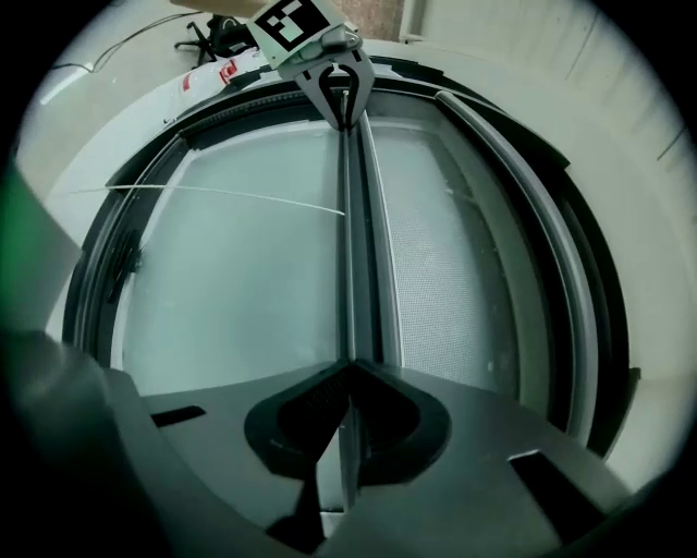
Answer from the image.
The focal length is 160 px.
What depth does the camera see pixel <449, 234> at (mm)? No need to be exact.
About 222 mm
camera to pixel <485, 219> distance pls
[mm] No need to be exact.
About 222 mm
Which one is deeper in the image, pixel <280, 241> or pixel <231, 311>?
Pixel <280, 241>
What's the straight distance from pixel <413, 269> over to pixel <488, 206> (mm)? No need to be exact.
About 176 mm
